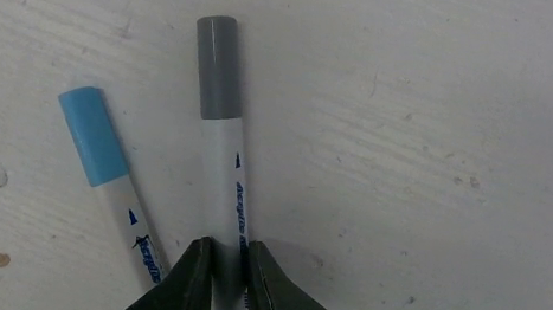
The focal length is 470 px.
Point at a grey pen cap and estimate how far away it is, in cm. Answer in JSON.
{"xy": [217, 45], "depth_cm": 13.5}
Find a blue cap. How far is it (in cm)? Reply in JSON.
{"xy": [83, 104], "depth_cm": 14.2}
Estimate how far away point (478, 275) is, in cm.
15.0
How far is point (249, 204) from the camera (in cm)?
15.1
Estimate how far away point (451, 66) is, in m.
0.141
